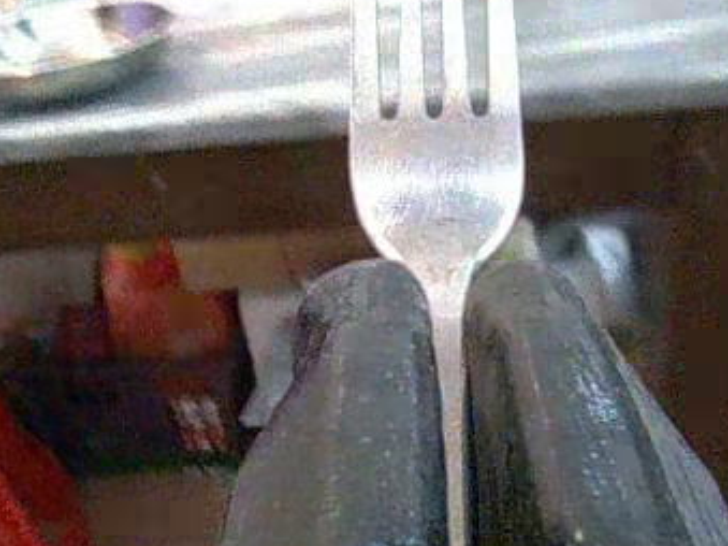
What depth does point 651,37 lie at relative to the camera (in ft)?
1.685

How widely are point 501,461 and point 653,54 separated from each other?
1.533ft

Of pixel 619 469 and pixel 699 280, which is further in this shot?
pixel 699 280

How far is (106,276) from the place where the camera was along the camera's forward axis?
3.839ft

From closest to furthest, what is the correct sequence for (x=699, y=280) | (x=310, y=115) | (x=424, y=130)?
(x=424, y=130) < (x=310, y=115) < (x=699, y=280)

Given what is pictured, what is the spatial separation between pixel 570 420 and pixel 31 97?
50.1 cm

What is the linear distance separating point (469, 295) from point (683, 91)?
1.334 ft

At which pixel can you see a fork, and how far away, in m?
[437, 179], 0.113 m

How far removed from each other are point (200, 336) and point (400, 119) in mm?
1100

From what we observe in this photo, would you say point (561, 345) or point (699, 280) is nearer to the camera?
point (561, 345)

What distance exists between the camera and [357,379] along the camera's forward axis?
0.071m

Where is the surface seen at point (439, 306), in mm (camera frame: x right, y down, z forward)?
(10, 4, 110)

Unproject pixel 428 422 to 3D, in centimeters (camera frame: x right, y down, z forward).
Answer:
(0.5, 1.2, 6.8)

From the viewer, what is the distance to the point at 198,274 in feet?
3.601

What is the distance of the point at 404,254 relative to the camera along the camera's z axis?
0.367ft

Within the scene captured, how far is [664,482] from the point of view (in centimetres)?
6.1

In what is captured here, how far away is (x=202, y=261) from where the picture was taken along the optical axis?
1.087 metres

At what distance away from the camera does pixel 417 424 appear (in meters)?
0.066
